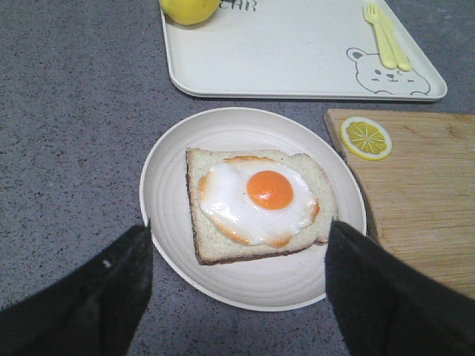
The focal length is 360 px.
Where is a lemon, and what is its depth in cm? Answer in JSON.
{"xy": [365, 137], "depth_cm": 39.8}
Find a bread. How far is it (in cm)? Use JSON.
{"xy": [215, 248], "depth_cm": 28.6}
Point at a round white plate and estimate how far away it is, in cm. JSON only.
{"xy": [284, 282], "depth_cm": 29.6}
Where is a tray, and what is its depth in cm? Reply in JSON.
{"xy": [276, 48], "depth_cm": 49.1}
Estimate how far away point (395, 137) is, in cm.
41.7
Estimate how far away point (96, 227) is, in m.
0.29
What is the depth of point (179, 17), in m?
0.45
